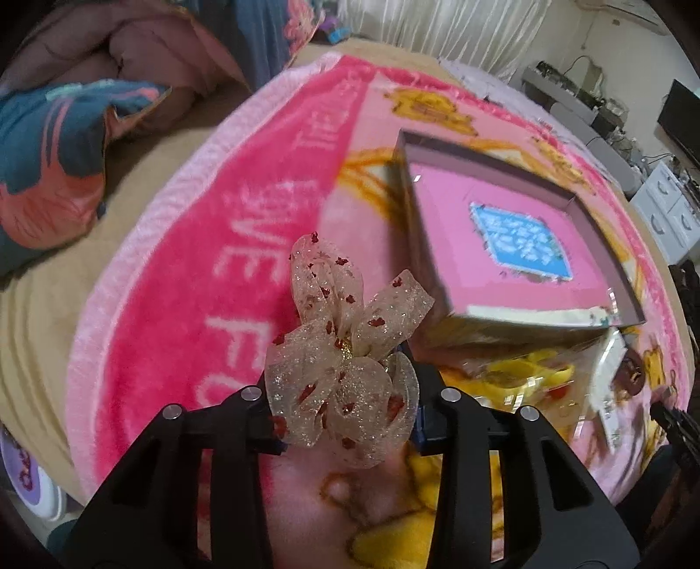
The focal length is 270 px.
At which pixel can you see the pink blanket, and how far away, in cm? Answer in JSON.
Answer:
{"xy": [175, 272], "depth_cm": 15.7}

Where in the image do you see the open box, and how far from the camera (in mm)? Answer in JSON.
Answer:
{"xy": [503, 232], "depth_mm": 235}

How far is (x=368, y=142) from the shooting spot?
0.974 feet

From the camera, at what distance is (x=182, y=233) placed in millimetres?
175

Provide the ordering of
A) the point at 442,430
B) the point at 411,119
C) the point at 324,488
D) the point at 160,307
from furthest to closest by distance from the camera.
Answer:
the point at 411,119
the point at 160,307
the point at 324,488
the point at 442,430

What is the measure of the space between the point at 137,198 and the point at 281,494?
291 mm

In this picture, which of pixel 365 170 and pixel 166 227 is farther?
pixel 365 170

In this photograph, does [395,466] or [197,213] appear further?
[197,213]

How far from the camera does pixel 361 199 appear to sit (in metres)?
0.231

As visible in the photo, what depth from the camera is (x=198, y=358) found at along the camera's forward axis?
134 millimetres

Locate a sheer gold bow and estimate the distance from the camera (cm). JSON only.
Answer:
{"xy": [345, 367], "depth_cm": 8.4}

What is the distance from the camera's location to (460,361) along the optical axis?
153mm

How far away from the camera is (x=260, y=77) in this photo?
0.952ft

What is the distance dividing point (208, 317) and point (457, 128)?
0.463 m

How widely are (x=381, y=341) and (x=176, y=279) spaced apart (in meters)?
0.141

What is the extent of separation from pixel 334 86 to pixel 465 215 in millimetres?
369

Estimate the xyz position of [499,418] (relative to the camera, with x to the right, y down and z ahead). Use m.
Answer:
(0.049, 0.046, 0.069)

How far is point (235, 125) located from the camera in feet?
0.866

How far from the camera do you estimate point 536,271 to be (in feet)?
0.703

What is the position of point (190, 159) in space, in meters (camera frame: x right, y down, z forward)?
(-0.161, -0.121, 0.220)
